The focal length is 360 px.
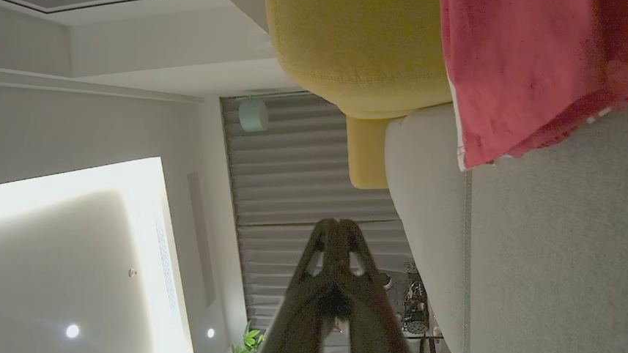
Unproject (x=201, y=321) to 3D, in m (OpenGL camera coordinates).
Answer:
(-1.208, -1.575, -3.880)

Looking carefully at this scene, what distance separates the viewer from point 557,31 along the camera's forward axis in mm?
137

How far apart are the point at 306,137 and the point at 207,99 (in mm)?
1115

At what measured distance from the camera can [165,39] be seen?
199.4 centimetres

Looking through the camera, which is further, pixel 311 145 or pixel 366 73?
pixel 311 145

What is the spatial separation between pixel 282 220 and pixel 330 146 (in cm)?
100.1

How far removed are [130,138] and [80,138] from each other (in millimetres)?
507

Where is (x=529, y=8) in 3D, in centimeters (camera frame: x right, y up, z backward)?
(9.1, 7.1, -15.1)

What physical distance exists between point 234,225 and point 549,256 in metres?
4.083

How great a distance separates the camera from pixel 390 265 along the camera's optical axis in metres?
3.839

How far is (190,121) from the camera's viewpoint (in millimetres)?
3974

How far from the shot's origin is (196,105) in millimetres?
3951

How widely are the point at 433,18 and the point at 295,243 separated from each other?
368.9 cm

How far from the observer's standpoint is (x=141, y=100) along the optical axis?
3234mm

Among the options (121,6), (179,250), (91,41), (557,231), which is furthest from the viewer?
(179,250)

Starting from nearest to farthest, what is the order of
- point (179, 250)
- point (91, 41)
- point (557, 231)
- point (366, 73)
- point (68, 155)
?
point (557, 231), point (366, 73), point (91, 41), point (68, 155), point (179, 250)

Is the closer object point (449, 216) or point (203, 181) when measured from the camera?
point (449, 216)

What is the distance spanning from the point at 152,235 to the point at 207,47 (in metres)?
1.851

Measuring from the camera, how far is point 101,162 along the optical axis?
8.928 ft

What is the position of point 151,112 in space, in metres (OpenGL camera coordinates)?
(-1.454, 0.570, -3.367)

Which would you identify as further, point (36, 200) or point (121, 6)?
point (36, 200)

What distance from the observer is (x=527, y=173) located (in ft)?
0.837

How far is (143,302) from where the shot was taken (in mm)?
2934
